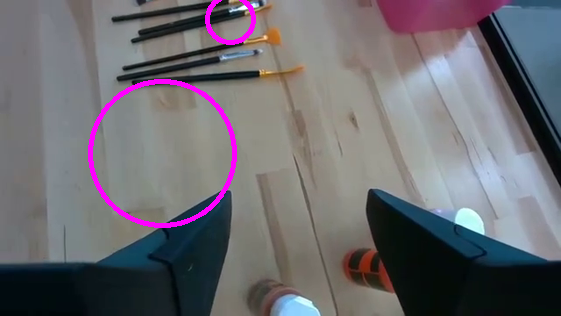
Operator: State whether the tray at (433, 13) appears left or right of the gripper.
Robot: Right.
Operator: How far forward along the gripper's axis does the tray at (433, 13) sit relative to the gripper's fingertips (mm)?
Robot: ~308 mm.
